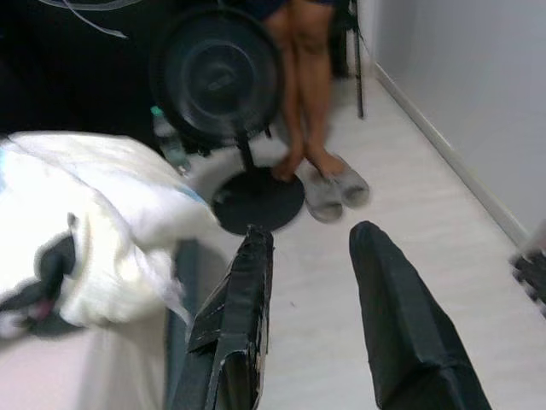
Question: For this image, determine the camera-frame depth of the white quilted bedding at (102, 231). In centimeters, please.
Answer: The camera is 46.6 centimeters from the white quilted bedding at (102, 231).

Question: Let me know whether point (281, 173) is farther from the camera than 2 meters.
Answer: no

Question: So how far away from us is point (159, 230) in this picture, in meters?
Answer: Point (159, 230) sits about 0.558 meters away.

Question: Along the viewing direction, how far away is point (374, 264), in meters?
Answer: Approximately 0.082 meters.

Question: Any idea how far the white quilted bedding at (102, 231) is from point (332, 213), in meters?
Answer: 0.759 meters or so.

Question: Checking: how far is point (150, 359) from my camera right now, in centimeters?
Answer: Looks like 57.1 centimeters.

